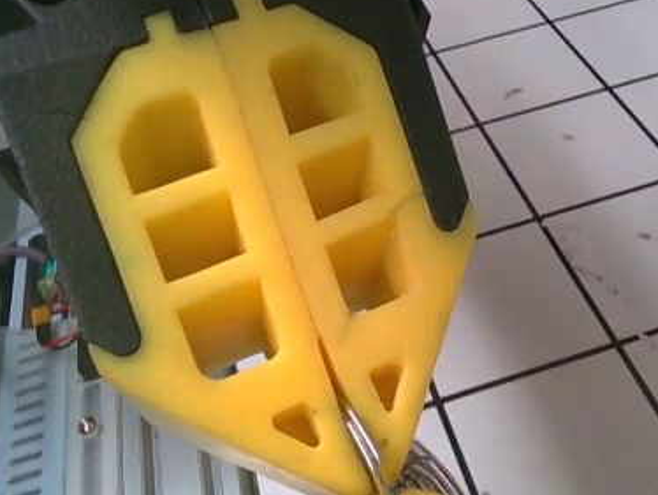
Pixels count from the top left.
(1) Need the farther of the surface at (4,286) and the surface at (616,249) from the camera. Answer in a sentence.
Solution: Between the surface at (616,249) and the surface at (4,286), the one that lies farther from the camera is the surface at (4,286).
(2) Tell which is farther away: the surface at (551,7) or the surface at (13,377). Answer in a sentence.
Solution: In terms of distance to the camera, between the surface at (551,7) and the surface at (13,377) the larger belongs to the surface at (551,7).
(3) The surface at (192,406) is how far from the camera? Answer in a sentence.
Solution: The camera sees the surface at (192,406) at a depth of 0.083 metres.
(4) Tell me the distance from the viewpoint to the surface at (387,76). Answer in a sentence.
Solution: The surface at (387,76) appears at a camera distance of 0.091 metres.
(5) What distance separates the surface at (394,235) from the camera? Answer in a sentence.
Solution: Relative to the camera, the surface at (394,235) sits at a depth of 0.091 metres.
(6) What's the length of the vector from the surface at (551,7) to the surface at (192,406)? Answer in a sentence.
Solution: The real-world distance between the surface at (551,7) and the surface at (192,406) is approximately 0.576 metres.
